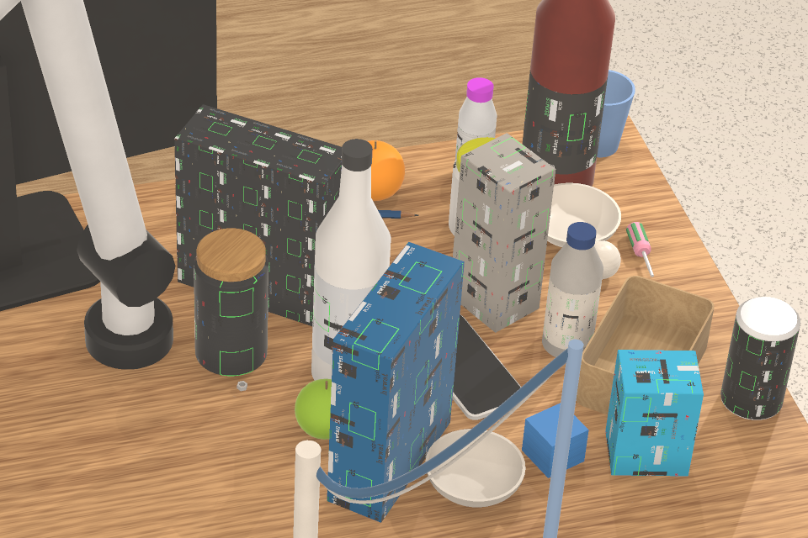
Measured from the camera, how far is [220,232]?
7.763 ft

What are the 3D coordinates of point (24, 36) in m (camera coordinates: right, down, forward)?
(-0.390, -0.239, 2.364)

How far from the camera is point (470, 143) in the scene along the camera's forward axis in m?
2.567

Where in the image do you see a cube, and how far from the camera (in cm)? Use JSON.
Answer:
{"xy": [545, 437], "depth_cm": 231.2}

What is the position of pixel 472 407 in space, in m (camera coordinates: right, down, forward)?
(0.071, 0.144, 2.393)

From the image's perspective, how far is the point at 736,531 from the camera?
7.516 feet

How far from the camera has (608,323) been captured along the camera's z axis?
2458 millimetres

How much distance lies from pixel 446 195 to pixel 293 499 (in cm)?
51.2

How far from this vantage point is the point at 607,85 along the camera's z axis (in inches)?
107.36

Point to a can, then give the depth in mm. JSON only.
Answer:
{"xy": [760, 358], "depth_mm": 2348}

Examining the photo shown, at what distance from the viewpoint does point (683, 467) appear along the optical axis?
2.335 m

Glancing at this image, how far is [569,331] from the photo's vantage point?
2438 millimetres

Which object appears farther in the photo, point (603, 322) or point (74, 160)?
point (603, 322)

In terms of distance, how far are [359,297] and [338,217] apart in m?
0.092

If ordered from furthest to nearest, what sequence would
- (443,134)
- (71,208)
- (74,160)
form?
(443,134)
(71,208)
(74,160)

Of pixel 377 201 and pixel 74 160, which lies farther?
pixel 377 201

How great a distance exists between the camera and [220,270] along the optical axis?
91.46 inches

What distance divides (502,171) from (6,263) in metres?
0.560

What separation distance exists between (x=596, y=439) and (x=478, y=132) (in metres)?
0.424
